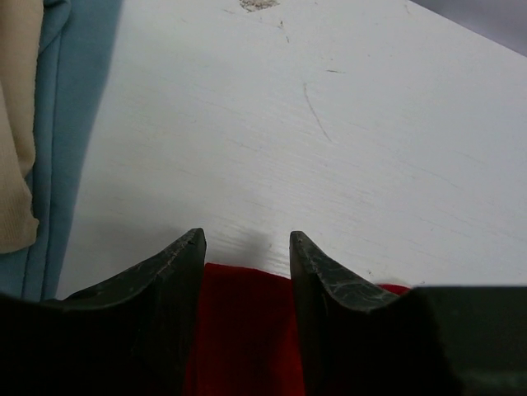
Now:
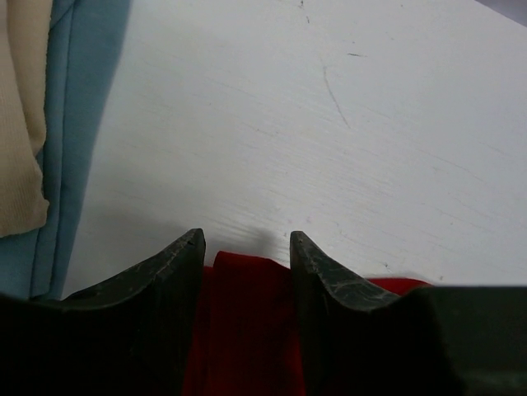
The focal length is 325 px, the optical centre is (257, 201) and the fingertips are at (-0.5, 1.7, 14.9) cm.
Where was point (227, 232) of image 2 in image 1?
[214, 245]
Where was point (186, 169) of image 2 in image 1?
[174, 185]
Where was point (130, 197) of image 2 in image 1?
[119, 213]
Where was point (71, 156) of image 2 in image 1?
[60, 175]
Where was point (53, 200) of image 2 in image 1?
[43, 219]
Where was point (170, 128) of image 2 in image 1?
[157, 146]
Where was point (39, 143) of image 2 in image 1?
[29, 164]
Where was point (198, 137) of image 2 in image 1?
[185, 153]
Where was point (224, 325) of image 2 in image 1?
[213, 335]
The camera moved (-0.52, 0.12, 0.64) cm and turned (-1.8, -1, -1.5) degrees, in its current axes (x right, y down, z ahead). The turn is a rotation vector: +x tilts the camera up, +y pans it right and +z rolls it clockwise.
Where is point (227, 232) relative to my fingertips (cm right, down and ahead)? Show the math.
In image 1: (214, 245)
Lens distortion: small
Without the rotation = (214, 245) rotated by (1.8, 1, 1.5) degrees = (219, 234)
Parallax in x = 219 - 227 = -8 px, too small to triangulate
Estimated depth ≈ 17.2 cm
Right of the camera = (x - centre x) × depth / focal length = (227 - 257) × 17.2 / 325 = -1.6 cm
Down from the camera = (y - centre y) × depth / focal length = (232 - 201) × 17.2 / 325 = 1.6 cm
From the fingertips = (right, down, depth) - fingertips = (-1.6, 1.6, 17.2) - (-0.5, 1.7, 14.9) = (-1.1, -0.1, 2.3) cm
If I closed now, would that point be between the fingertips? maybe
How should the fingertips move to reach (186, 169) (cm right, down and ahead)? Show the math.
In image 1: (174, 185)
Lens distortion: small
Without the rotation = (174, 185) rotated by (1.8, 1, 1.5) degrees = (180, 173)
Parallax in x = 180 - 186 = -6 px, too small to triangulate
Estimated depth ≈ 17.2 cm
Right of the camera = (x - centre x) × depth / focal length = (186 - 257) × 17.2 / 325 = -3.8 cm
Down from the camera = (y - centre y) × depth / focal length = (169 - 201) × 17.2 / 325 = -1.7 cm
From the fingertips = (right, down, depth) - fingertips = (-3.8, -1.7, 17.2) - (-0.5, 1.7, 14.9) = (-3.3, -3.4, 2.3) cm
If I closed now, would that point be between the fingertips? no
